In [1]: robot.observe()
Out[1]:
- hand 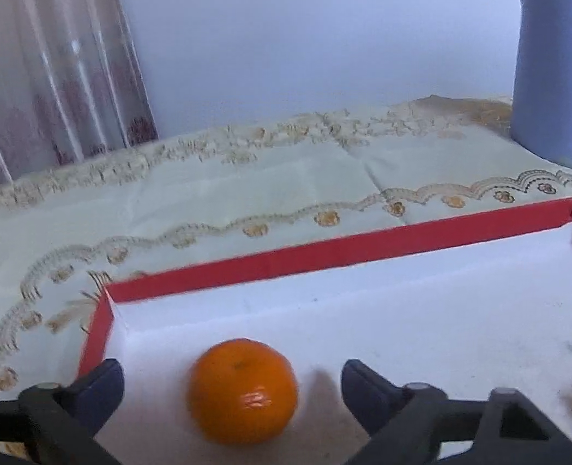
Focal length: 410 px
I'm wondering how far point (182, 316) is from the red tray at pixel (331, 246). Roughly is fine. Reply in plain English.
Straight-line distance, the red tray at pixel (331, 246) to point (182, 316): 9 cm.
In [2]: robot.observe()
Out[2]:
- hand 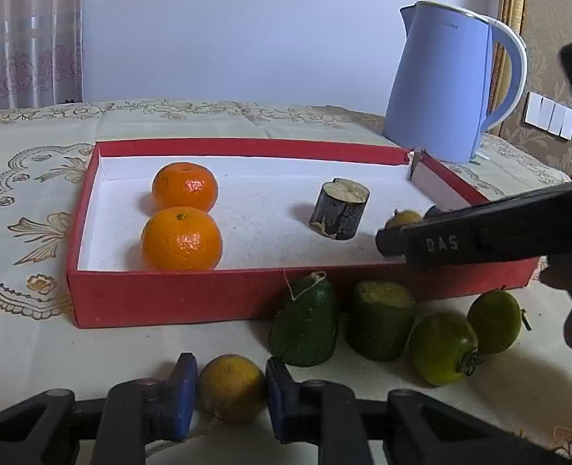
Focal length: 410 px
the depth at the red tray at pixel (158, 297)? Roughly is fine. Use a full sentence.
The red tray at pixel (158, 297) lies at roughly 17 cm from the camera.
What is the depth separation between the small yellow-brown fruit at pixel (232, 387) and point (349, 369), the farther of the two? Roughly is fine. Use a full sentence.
The distance from the camera to point (349, 369) exceeds that to the small yellow-brown fruit at pixel (232, 387) by 5 cm.
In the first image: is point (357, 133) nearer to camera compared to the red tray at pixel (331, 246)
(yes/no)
No.
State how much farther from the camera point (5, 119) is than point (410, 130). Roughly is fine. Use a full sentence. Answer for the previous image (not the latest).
The distance from the camera to point (5, 119) minus the distance to point (410, 130) comes out to 26 cm.
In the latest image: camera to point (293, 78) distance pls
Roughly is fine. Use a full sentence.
Point (293, 78) sits 115 cm from the camera.
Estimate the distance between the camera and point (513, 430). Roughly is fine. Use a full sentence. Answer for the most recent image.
Point (513, 430) is at a depth of 16 cm.
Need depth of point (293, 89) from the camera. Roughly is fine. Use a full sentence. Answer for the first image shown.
Point (293, 89) is at a depth of 105 cm.
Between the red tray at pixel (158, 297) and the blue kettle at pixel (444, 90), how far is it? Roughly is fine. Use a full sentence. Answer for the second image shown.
A string stretched from the blue kettle at pixel (444, 90) to the red tray at pixel (158, 297) would measure 51 cm.
